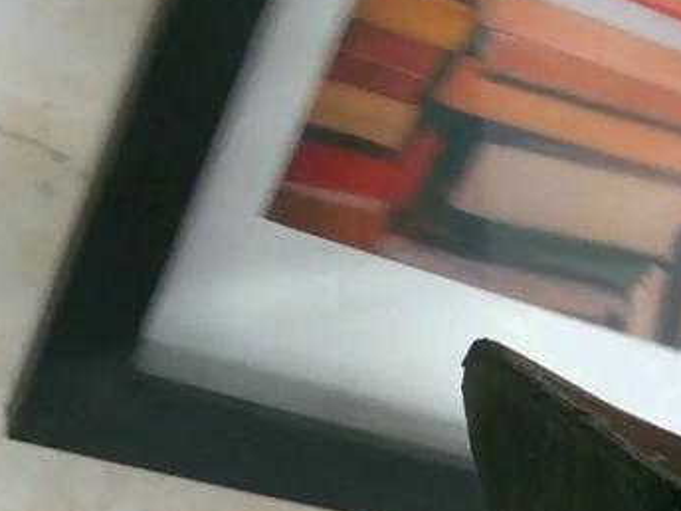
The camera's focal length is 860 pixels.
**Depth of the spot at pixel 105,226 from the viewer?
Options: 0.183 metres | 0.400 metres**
0.183 metres

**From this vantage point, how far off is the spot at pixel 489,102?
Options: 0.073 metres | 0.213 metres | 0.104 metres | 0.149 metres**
0.213 metres

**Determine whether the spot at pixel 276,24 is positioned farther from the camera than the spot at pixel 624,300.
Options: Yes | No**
No

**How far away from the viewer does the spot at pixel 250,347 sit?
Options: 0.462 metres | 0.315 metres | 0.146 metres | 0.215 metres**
0.215 metres

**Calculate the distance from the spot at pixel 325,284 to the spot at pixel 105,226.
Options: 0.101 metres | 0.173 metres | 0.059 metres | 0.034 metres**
0.059 metres

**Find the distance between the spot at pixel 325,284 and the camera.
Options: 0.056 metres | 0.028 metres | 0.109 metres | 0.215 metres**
0.215 metres

